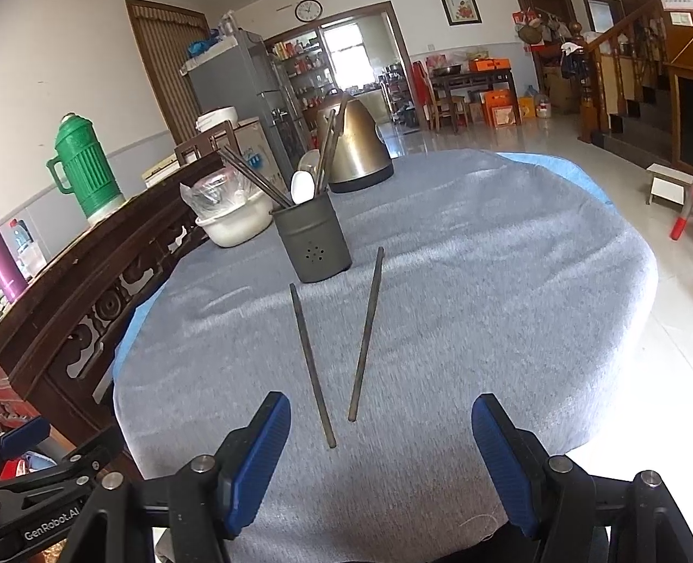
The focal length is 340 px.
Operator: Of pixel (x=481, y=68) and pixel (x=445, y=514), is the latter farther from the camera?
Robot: Nope.
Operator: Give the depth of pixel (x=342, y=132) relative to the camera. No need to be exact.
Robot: 656 millimeters.
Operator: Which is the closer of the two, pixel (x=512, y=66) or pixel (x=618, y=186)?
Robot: Pixel (x=618, y=186).
